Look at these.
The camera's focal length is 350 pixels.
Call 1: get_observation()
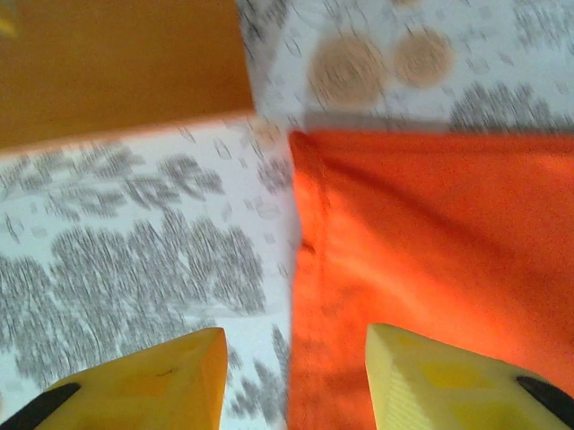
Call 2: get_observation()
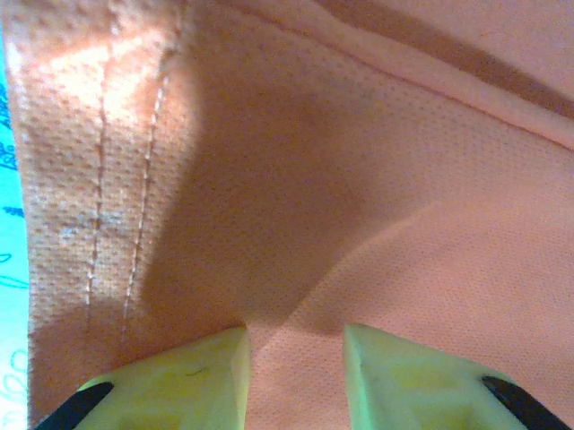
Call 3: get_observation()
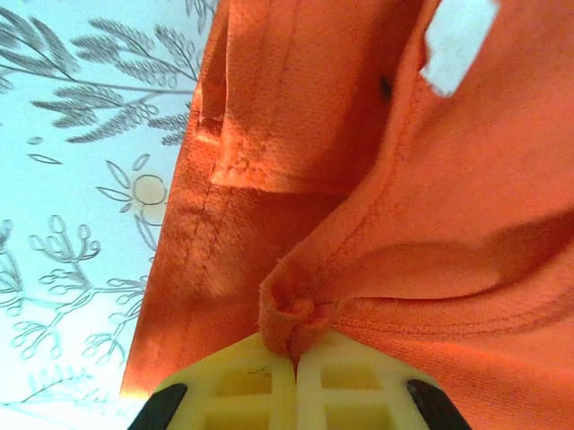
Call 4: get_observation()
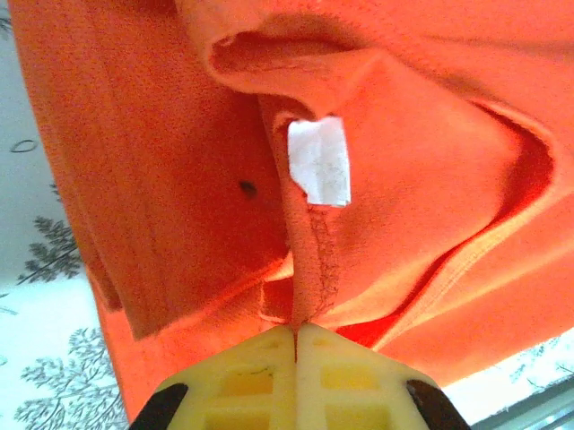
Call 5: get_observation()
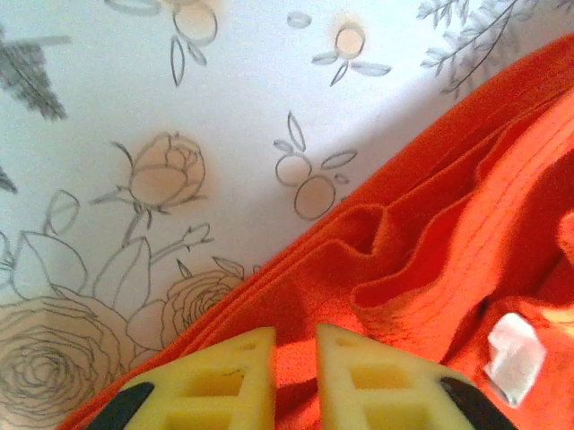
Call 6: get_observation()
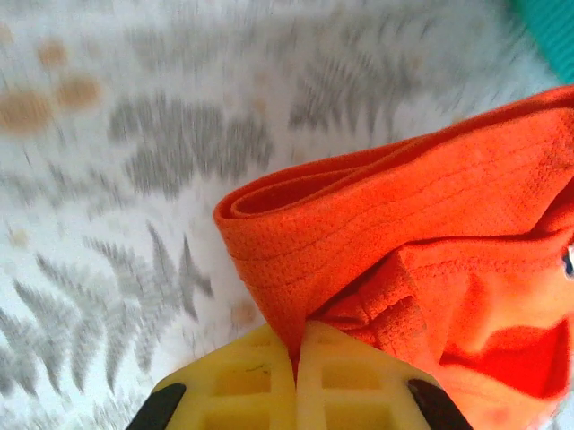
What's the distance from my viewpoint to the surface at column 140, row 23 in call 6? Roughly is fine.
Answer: approximately 30 cm
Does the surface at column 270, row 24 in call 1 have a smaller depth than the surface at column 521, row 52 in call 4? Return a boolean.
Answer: false
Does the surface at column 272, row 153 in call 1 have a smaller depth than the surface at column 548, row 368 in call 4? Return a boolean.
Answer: true
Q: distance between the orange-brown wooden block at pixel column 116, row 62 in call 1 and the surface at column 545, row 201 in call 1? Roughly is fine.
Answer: approximately 23 cm
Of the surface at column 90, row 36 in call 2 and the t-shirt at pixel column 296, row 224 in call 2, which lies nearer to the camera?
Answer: the surface at column 90, row 36 in call 2
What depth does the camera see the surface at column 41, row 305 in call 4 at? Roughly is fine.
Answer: approximately 11 cm
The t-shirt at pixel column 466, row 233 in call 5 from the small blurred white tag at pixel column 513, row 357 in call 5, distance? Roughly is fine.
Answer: approximately 4 cm
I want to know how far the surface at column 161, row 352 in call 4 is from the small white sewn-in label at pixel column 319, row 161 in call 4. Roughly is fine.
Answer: approximately 9 cm
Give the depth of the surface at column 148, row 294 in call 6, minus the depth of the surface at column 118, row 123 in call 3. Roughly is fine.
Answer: 14 cm
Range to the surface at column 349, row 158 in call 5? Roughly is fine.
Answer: approximately 10 cm
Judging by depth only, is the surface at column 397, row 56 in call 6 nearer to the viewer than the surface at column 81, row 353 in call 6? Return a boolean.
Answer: false
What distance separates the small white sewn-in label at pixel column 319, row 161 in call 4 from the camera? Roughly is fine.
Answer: approximately 9 cm
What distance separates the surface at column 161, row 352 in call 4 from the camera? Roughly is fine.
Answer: approximately 12 cm
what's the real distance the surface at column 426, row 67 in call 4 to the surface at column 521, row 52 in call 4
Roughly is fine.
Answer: approximately 5 cm
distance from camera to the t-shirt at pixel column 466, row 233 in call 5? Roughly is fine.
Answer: approximately 9 cm
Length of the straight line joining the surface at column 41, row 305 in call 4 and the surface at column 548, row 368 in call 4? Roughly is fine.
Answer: approximately 33 cm
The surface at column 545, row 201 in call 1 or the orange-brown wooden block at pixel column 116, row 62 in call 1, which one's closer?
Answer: the orange-brown wooden block at pixel column 116, row 62 in call 1
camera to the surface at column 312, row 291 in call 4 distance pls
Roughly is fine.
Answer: approximately 9 cm
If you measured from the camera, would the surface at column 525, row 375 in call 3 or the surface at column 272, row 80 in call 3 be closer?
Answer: the surface at column 272, row 80 in call 3
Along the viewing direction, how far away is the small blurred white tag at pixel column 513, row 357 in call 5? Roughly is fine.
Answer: approximately 10 cm
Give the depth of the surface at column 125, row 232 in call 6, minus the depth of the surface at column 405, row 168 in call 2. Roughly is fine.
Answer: 16 cm
